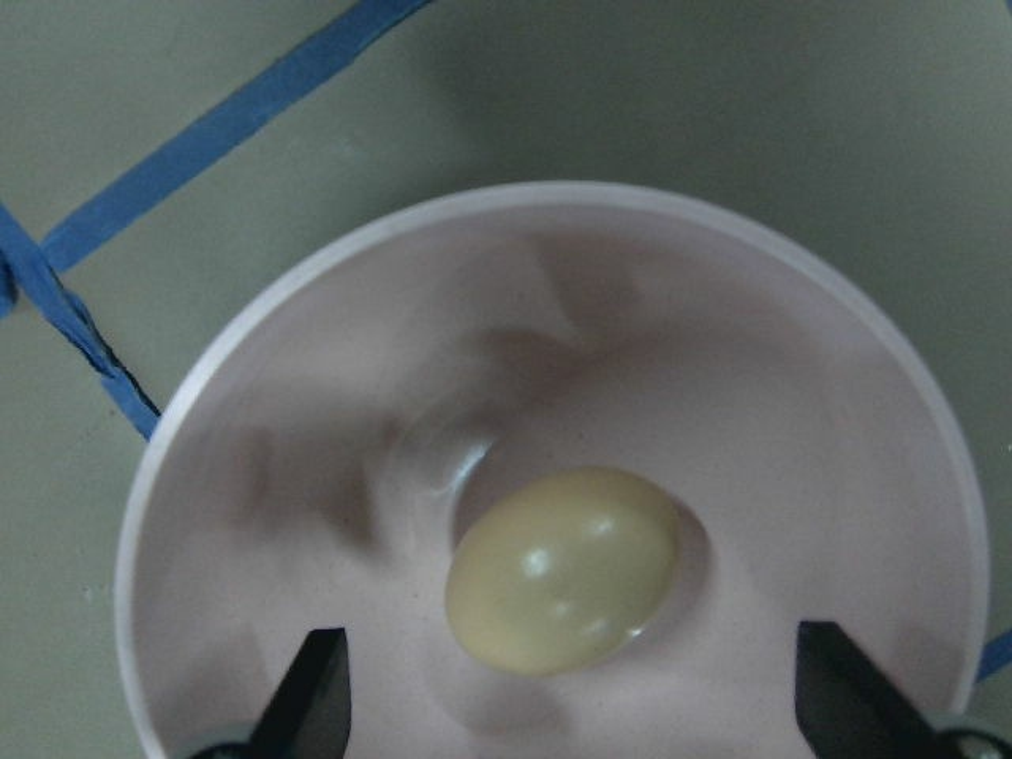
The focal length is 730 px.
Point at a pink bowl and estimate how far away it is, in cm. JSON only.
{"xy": [315, 396], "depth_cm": 15.0}
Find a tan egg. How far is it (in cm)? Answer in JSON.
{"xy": [565, 568], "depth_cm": 16.1}
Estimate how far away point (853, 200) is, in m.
0.19
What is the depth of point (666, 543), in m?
0.17
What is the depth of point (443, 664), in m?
0.19
